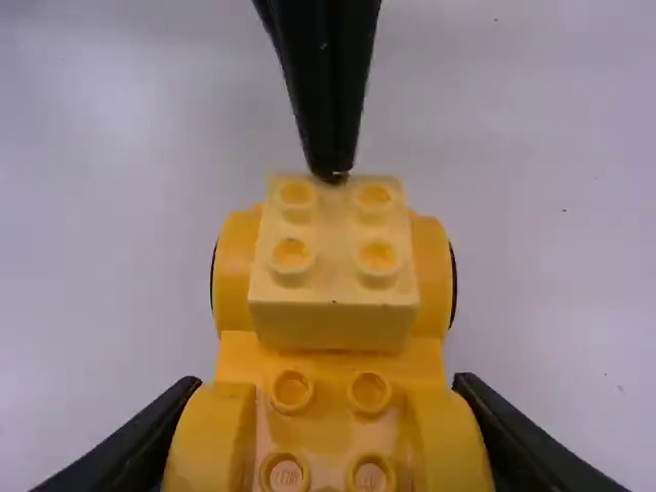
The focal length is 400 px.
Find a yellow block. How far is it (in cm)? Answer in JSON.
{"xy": [333, 271], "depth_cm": 7.7}
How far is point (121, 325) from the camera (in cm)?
11.8
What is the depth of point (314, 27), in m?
0.071
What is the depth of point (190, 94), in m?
0.187
